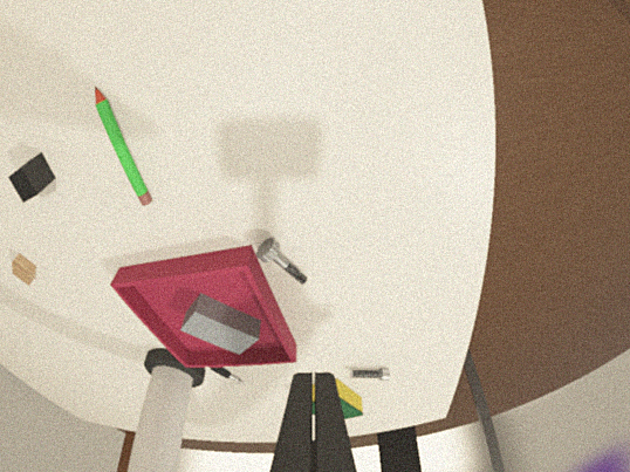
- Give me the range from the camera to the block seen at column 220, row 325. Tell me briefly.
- The camera is 26.9 cm from the block seen at column 220, row 325.
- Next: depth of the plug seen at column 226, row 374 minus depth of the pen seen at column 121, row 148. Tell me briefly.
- 20.1 cm behind.
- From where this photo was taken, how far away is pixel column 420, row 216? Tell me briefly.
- Around 22.9 cm.
